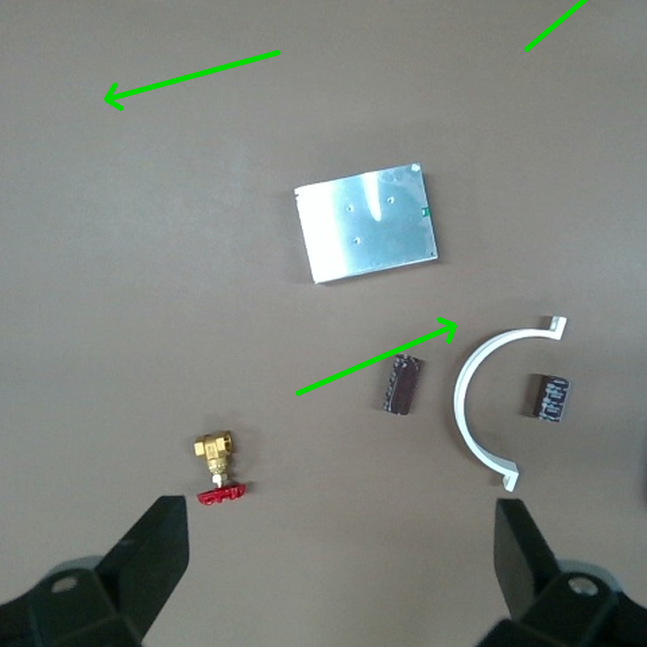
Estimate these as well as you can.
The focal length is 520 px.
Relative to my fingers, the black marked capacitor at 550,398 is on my right.
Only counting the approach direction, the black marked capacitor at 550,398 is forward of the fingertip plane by 39.5 centimeters.
